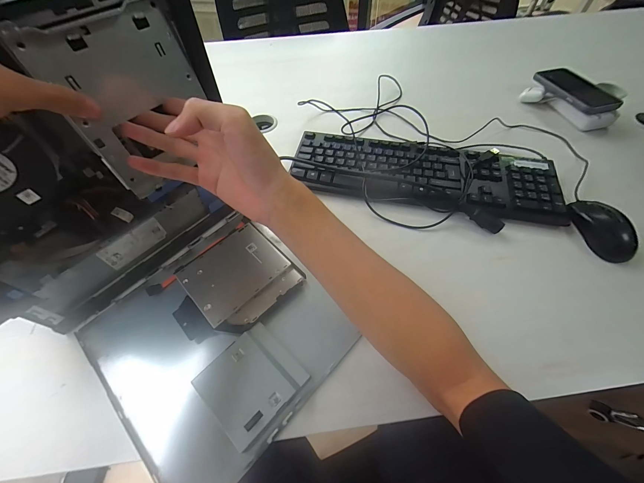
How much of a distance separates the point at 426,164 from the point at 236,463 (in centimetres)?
48.5

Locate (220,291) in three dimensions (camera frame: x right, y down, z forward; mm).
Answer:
(-135, 66, 367)

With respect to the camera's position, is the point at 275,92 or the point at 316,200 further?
the point at 275,92

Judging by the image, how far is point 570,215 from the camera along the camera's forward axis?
424 millimetres

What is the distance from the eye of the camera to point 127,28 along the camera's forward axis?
245 mm

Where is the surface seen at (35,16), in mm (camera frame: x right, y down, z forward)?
(-211, -166, 203)

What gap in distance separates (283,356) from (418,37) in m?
0.996

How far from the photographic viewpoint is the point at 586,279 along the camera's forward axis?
553 millimetres

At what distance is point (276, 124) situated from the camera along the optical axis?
595mm

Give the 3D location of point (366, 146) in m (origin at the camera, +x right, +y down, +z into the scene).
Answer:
(0.081, -0.173, 0.503)

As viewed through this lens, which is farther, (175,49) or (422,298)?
(175,49)

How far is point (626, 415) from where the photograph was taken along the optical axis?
82.1 centimetres

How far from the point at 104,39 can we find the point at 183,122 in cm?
11.8

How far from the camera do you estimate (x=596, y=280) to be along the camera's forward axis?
528 mm

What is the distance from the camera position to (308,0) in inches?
35.09

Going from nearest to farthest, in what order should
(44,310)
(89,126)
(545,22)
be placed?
(89,126) < (44,310) < (545,22)

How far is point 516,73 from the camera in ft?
2.103

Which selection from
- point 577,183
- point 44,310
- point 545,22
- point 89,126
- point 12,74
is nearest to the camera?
point 12,74

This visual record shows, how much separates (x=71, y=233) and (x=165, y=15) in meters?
0.281

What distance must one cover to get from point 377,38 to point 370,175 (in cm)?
68.8

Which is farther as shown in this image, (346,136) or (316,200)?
(346,136)

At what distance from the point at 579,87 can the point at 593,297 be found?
1.477 feet

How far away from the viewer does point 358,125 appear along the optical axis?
1.938ft
